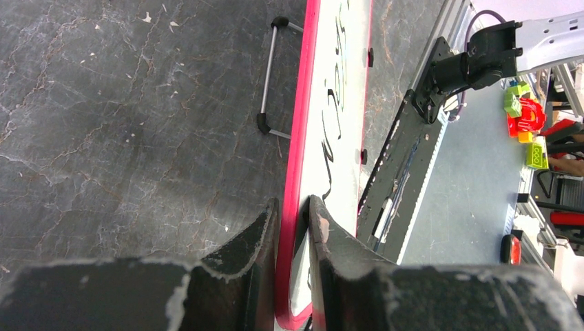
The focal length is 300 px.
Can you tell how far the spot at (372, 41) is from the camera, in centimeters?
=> 49.6cm
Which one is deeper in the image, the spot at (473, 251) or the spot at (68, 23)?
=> The spot at (473, 251)
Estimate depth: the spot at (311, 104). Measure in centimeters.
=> 13.3cm
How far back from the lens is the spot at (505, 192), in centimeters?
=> 76.3cm
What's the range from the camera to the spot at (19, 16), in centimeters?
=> 23.7cm
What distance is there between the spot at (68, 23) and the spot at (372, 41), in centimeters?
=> 41.3cm
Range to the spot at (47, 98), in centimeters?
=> 24.2cm
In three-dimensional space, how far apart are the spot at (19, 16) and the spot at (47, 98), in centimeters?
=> 6.6cm
